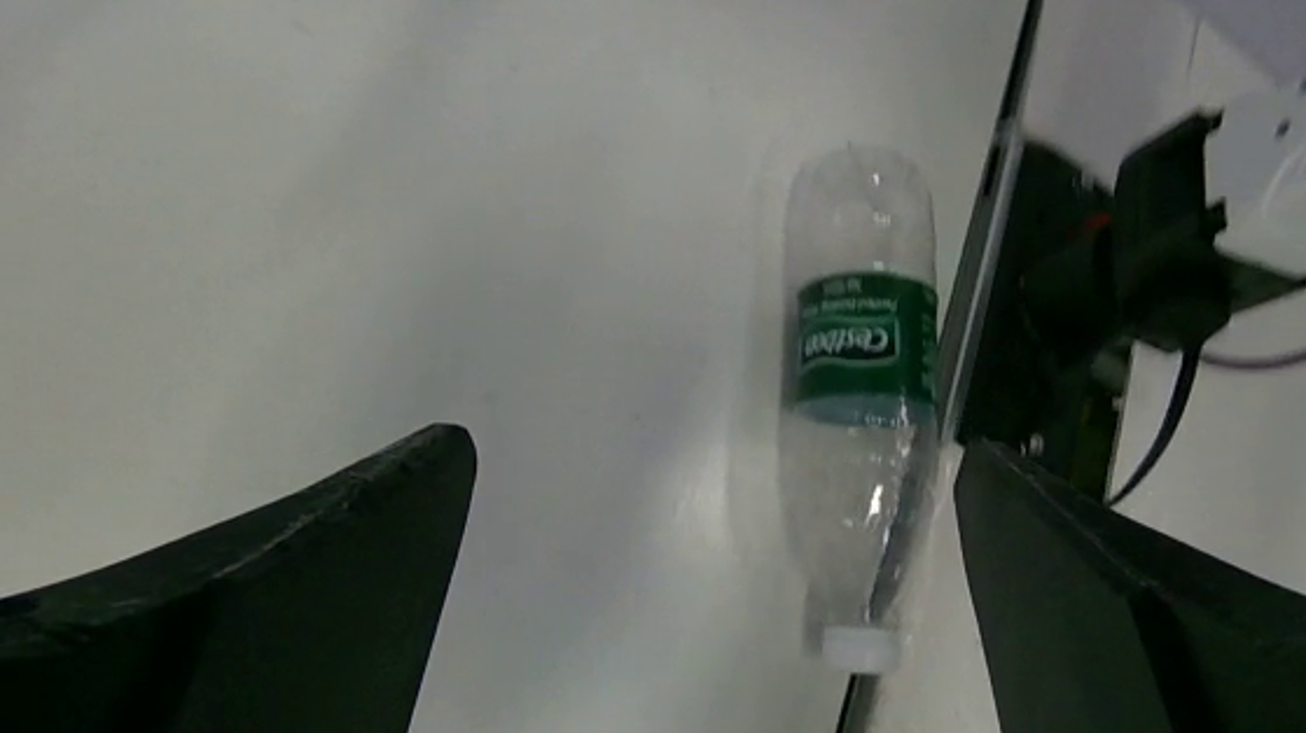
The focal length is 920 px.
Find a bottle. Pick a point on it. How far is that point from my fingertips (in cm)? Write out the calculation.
Where the fingertips would meet: at (710, 456), depth: about 14.9 cm
Bottle: at (858, 421), depth: about 40.0 cm
Ahead = object depth - fingertip depth = 40.0 - 14.9 = 25.1 cm
Right of the fingertips: about 5.4 cm
Down from the fingertips: about 1.3 cm
Straight-line distance = sqrt(ahead^2 + right^2 + down^2) = sqrt(25.1^2 + 5.4^2 + 1.3^2) = 25.7 cm
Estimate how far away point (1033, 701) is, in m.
0.112
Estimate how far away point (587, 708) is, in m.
0.350
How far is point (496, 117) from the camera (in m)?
0.391
